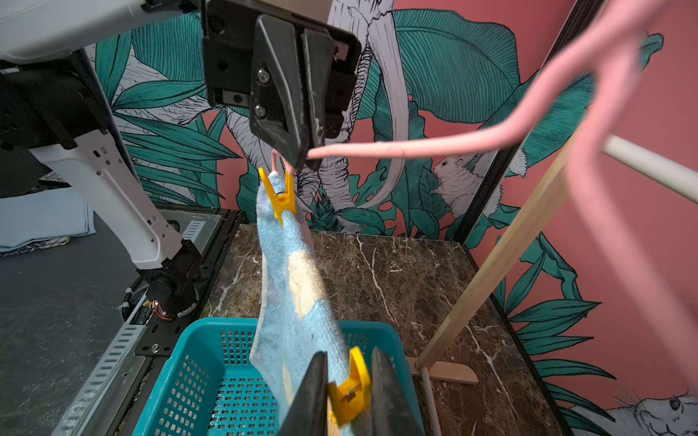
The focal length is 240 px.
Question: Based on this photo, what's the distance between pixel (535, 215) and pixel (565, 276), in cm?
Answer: 37.6 centimeters

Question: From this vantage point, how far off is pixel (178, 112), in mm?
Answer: 582 millimeters

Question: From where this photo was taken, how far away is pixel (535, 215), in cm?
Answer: 25.0 centimeters

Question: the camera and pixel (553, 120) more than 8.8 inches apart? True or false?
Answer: true

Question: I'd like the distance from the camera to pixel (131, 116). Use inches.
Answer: 22.9 inches

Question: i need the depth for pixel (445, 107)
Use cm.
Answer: 59.4 centimeters

